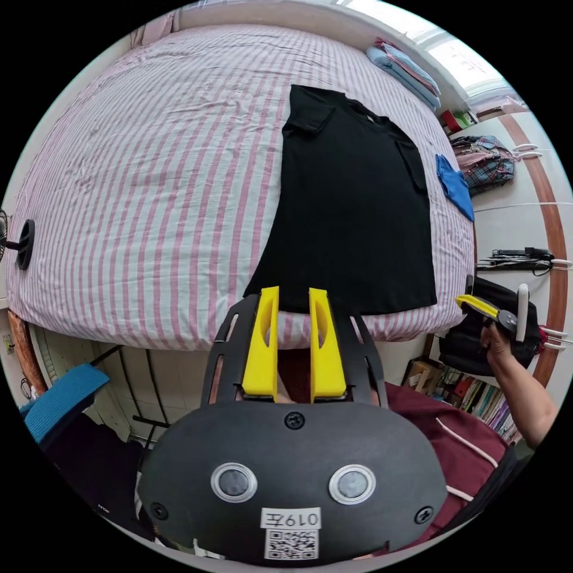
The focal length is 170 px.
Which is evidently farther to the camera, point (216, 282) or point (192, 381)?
point (192, 381)

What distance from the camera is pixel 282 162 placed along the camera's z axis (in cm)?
29.6

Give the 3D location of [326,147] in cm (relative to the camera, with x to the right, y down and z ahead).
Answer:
(9.2, -35.3, 31.5)

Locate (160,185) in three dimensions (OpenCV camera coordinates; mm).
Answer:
(-268, -219, 243)

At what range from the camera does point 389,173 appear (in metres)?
0.37

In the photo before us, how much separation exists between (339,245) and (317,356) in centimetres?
31.0

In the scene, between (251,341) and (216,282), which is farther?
(216,282)

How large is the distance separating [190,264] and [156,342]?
0.19 meters

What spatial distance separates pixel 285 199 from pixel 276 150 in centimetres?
13.2

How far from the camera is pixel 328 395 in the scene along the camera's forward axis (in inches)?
2.37

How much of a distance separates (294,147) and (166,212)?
30.9 cm

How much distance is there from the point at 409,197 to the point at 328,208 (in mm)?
328

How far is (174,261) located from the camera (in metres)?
0.27

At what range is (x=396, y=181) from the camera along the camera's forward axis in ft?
1.25

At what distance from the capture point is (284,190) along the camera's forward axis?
302 millimetres

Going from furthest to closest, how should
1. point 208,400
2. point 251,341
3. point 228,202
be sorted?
1. point 228,202
2. point 251,341
3. point 208,400

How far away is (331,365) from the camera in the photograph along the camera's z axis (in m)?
0.07

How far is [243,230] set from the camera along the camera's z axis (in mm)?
297

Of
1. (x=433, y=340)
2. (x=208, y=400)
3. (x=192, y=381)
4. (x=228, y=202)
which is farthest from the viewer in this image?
(x=433, y=340)

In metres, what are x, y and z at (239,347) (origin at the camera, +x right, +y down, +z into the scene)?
(-0.025, 0.028, 0.078)

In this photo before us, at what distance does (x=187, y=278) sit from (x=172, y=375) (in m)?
0.98

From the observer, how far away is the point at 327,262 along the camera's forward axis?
0.33 metres

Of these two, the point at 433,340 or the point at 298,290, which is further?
the point at 433,340
